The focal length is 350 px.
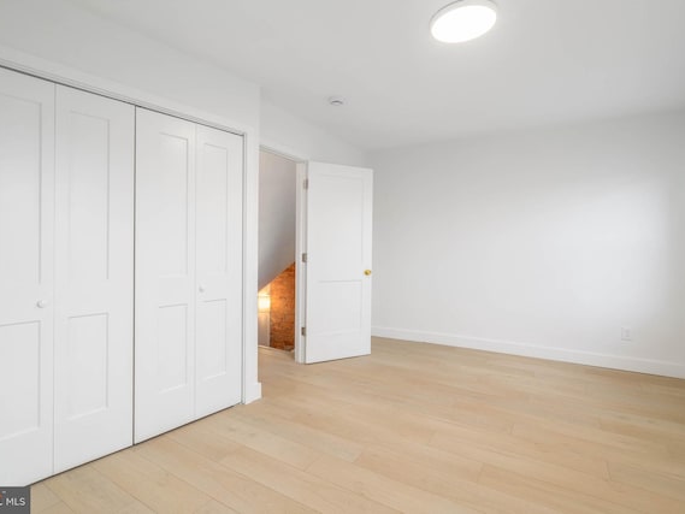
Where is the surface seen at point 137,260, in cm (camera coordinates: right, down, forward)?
(-123, 2, 203)

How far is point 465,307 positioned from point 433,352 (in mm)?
697

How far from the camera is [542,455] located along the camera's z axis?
205cm

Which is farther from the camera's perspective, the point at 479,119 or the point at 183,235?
the point at 479,119

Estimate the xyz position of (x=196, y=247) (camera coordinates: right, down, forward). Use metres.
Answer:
(-1.00, -0.07, 2.34)

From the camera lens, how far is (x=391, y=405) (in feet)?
8.85

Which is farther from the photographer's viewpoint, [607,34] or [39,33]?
[607,34]

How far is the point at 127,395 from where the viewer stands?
2.01 m

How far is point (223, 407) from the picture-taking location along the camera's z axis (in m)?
2.52

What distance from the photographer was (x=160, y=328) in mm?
2167

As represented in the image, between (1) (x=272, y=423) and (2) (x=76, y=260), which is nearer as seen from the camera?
(2) (x=76, y=260)

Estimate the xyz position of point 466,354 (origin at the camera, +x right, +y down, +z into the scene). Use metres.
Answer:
(1.43, 1.13, 4.06)

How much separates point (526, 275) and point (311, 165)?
2729mm

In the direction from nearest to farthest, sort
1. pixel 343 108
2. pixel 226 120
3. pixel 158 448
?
1. pixel 158 448
2. pixel 226 120
3. pixel 343 108

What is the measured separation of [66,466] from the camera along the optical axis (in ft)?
5.79

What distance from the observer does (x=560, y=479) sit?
1.83 m

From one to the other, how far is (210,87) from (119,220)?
1125mm

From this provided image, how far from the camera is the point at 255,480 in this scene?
1758mm

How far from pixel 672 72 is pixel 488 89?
4.09 feet

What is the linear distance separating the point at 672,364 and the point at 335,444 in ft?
11.3

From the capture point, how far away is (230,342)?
2.56m

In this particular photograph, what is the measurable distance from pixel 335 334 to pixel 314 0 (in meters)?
2.95

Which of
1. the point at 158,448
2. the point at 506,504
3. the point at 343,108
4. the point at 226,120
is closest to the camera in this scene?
the point at 506,504
